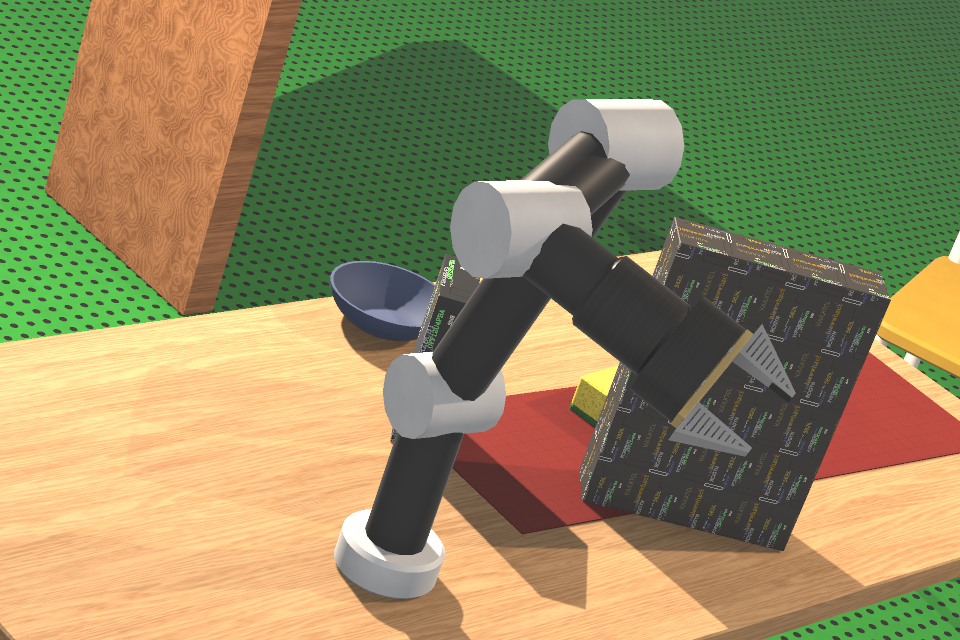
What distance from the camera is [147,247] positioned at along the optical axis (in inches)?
171.98

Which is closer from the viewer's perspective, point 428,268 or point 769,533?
point 769,533

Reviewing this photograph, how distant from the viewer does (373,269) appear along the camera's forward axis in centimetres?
257.9

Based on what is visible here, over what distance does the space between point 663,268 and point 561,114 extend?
1.375 ft

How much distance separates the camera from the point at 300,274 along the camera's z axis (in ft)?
15.081

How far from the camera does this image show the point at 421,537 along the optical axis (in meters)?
2.109

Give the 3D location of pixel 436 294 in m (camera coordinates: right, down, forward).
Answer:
(-0.040, -0.024, 2.307)

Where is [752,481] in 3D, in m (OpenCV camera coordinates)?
(0.258, 0.153, 2.343)

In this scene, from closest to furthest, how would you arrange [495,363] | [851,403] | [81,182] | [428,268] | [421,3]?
[495,363] → [851,403] → [81,182] → [428,268] → [421,3]

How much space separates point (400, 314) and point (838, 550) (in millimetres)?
512

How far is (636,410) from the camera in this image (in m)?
2.304

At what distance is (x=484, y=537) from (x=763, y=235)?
327.0 cm

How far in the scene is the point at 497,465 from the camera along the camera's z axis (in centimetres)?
236.0

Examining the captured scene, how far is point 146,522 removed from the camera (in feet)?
6.889

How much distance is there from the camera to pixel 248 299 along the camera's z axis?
14.597 feet

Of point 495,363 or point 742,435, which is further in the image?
point 742,435

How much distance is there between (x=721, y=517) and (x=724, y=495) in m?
0.025
